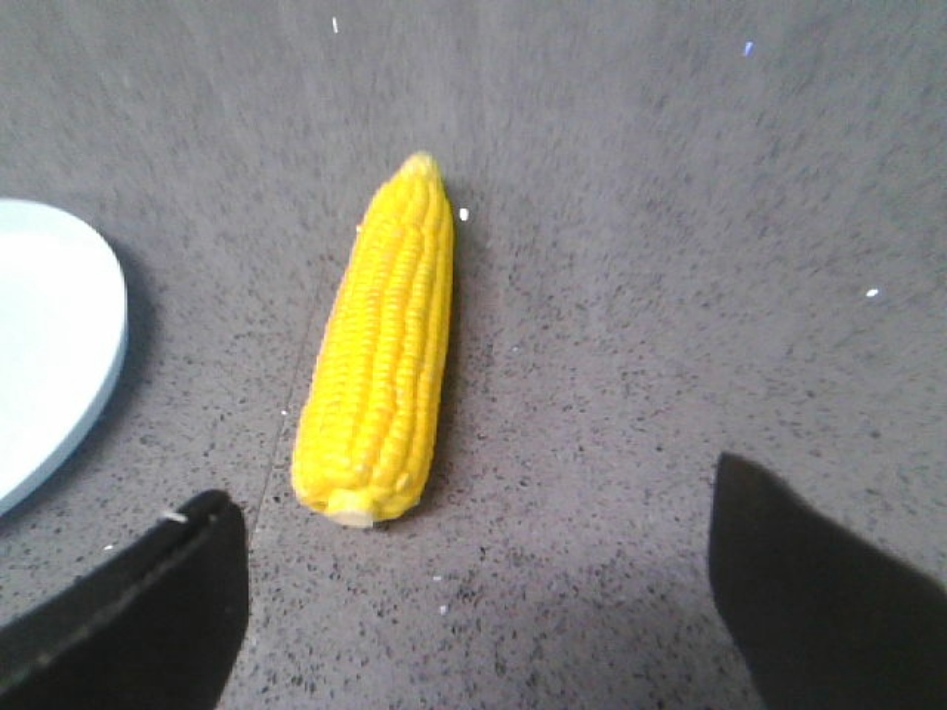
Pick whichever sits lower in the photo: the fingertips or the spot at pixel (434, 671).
the spot at pixel (434, 671)
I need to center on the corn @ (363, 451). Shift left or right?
left
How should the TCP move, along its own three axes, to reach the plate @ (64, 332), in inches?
7.4 in to the left / 1.7 in down / 8.5 in forward
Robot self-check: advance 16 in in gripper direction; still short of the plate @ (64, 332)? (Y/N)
N
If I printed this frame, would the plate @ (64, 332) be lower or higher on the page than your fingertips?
higher
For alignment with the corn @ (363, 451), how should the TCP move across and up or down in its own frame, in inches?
1.5 in to the left / 2.0 in down
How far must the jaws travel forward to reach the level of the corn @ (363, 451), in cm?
about 11.7 cm
